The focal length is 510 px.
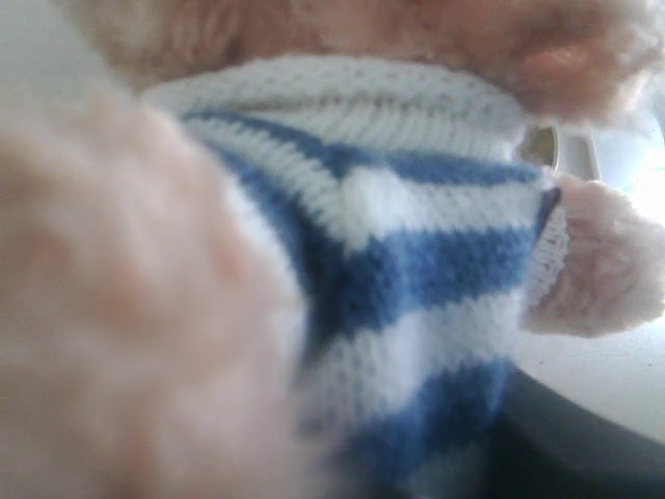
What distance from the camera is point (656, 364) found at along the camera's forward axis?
15.83 inches

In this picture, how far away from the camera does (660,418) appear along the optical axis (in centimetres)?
37.8

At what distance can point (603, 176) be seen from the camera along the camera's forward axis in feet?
1.551

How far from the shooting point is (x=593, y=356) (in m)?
0.369

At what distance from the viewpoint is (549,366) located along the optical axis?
1.123 feet

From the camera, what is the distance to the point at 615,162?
49.7cm

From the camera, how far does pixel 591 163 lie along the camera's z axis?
1.554ft

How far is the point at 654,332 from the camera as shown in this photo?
1.375ft

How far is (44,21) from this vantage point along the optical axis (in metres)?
0.256
